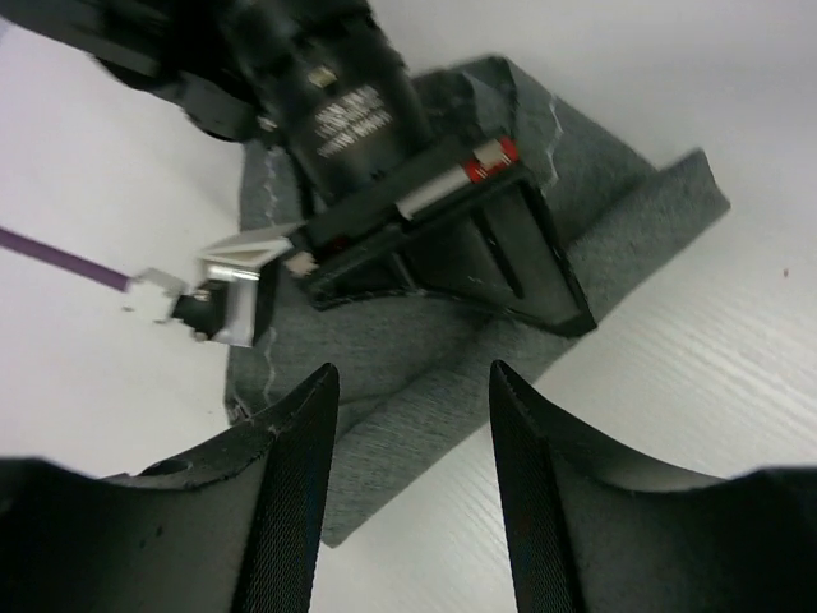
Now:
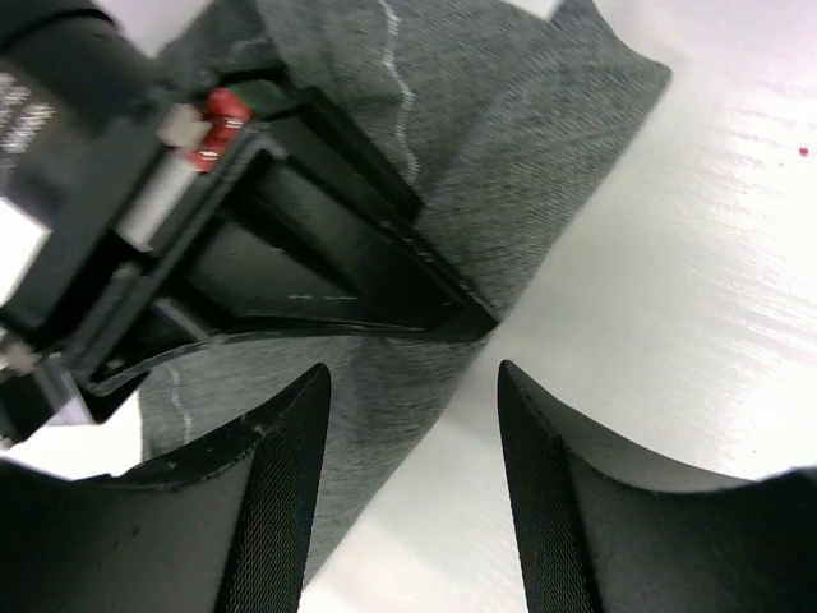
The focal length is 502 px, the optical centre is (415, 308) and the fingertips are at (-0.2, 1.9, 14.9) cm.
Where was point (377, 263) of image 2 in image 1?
[537, 271]
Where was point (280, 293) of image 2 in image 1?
[464, 274]
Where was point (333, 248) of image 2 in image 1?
[517, 254]
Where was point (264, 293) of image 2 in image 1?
[453, 271]
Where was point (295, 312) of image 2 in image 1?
[467, 289]
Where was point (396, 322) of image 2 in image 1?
[531, 313]
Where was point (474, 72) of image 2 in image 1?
[600, 175]
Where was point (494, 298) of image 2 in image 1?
[595, 312]
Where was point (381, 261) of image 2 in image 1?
[541, 270]
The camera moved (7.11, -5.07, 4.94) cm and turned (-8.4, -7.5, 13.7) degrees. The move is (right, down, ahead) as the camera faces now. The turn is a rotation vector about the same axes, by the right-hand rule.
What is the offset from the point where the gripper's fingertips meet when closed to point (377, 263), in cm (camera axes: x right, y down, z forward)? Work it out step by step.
Same point in image 1: (537, 271)
Lens distortion: small
Corrected for the turn = (537, 271) rotated by (8.4, 7.5, -13.7) degrees = (591, 155)
Disparity in x = 591 - 377 = 214 px
Pixels from centre = 591 - 415 = 176 px
Depth = (focal length · move right - pixels from centre · move ahead) / disparity = (502 · 7.11 - 176 · 4.94) / 214 = (3569.22 - 869.44) / 214 = 2699.78 / 214 = 12.6 cm
Right of the camera = (x - centre x) · depth / focal length = (377 - 415) · 12.6 / 502 = -1.0 cm
Down from the camera = (y - centre y) · depth / focal length = (263 - 308) · 12.6 / 502 = -1.1 cm
Offset = (right, down, depth) - fingertips = (-1.0, -1.1, 12.6) - (-0.2, 1.9, 14.9) = (-0.8, -3.0, -2.3) cm
Between the fingers? no
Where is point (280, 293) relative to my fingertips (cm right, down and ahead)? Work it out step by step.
Same point in image 1: (464, 274)
Lens distortion: small
Corrected for the turn = (464, 274) rotated by (8.4, 7.5, -13.7) degrees = (514, 179)
Disparity in x = 514 - 280 = 234 px
Pixels from centre = 514 - 415 = 99 px
Depth = (focal length · move right - pixels from centre · move ahead) / disparity = (502 · 7.11 - 99 · 4.94) / 234 = (3569.22 - 489.06) / 234 = 3080.16 / 234 = 13.2 cm
Right of the camera = (x - centre x) · depth / focal length = (280 - 415) · 13.2 / 502 = -3.5 cm
Down from the camera = (y - centre y) · depth / focal length = (293 - 308) · 13.2 / 502 = -0.4 cm
Offset = (right, down, depth) - fingertips = (-3.5, -0.4, 13.2) - (-0.2, 1.9, 14.9) = (-3.3, -2.3, -1.7) cm
Between the fingers? no
